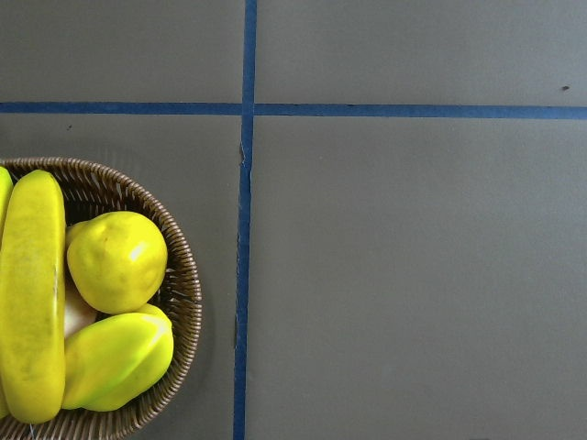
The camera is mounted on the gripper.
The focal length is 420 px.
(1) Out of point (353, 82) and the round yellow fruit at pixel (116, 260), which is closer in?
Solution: The round yellow fruit at pixel (116, 260)
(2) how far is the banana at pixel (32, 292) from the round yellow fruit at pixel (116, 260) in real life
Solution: Approximately 0.055 m
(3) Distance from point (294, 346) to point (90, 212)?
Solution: Approximately 0.208 m
